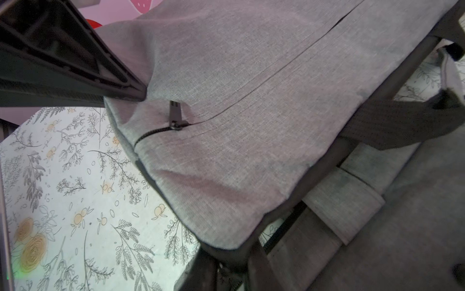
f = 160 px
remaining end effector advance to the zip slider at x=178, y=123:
4 cm
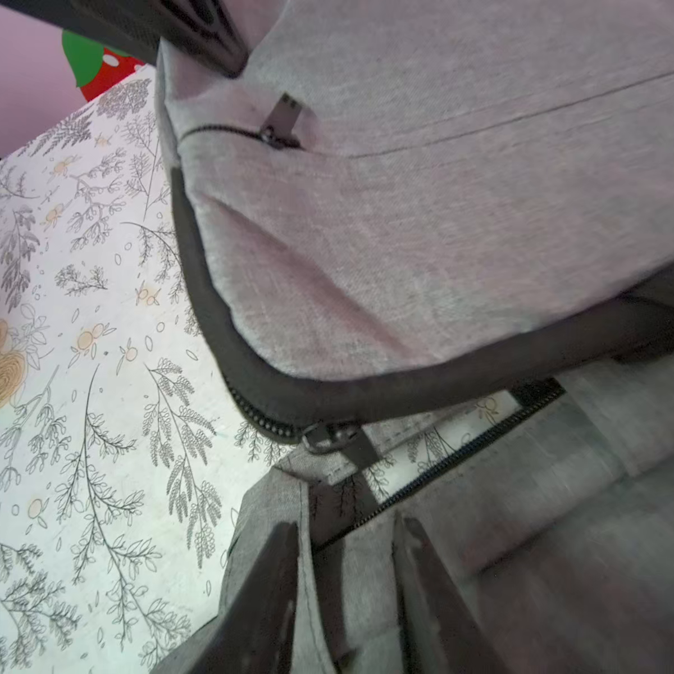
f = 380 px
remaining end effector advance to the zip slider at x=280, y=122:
7 cm
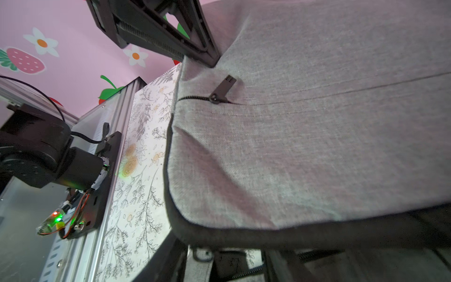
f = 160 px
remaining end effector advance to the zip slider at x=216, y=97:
5 cm
